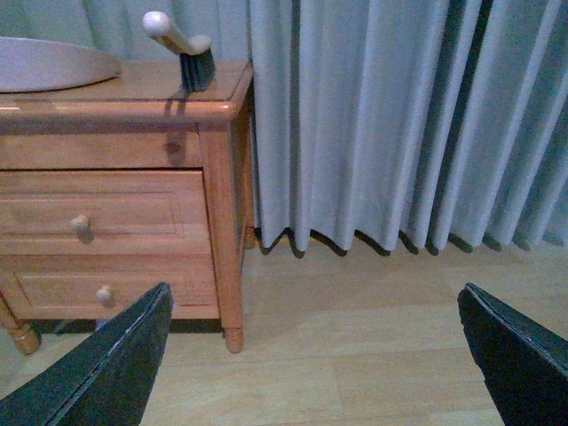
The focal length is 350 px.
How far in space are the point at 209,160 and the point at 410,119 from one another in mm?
490

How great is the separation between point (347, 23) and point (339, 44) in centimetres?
4.2

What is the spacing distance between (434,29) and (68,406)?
807 millimetres

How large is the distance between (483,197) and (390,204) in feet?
0.768

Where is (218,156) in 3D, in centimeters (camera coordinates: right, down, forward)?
(-9.0, -8.3, 48.8)

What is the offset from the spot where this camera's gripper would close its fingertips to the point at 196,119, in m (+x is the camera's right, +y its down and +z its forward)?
(-0.120, -0.148, 0.352)

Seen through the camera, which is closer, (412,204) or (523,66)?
(523,66)

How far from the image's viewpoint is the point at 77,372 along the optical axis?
6.7 centimetres

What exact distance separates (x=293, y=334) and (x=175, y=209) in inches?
16.51

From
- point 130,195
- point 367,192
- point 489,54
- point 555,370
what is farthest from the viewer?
point 367,192

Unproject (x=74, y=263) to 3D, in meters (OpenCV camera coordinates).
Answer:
(-0.353, 0.078, 0.589)

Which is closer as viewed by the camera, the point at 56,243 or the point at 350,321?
the point at 56,243

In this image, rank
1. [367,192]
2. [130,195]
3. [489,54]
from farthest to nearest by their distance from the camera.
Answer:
1. [367,192]
2. [489,54]
3. [130,195]

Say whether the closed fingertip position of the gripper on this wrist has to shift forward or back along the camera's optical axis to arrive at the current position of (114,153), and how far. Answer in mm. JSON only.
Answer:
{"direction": "forward", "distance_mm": 395}

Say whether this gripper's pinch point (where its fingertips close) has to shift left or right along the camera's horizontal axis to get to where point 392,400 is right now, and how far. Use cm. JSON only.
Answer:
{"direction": "right", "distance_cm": 19.5}

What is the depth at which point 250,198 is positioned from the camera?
0.914m

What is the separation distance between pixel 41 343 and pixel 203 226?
48.2cm

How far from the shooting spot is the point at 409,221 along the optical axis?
3.073ft

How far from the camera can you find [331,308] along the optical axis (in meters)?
0.876

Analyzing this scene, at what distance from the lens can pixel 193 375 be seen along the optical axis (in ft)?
2.272

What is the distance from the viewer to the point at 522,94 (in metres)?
0.745

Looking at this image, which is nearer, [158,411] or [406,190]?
[158,411]

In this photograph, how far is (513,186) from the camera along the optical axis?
0.878 meters

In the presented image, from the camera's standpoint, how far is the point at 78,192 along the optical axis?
51.8 centimetres

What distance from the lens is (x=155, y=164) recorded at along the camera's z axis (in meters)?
0.505

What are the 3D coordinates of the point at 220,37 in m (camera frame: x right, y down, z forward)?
(-0.132, -0.372, 0.728)

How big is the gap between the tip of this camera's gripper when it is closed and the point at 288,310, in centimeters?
79.6
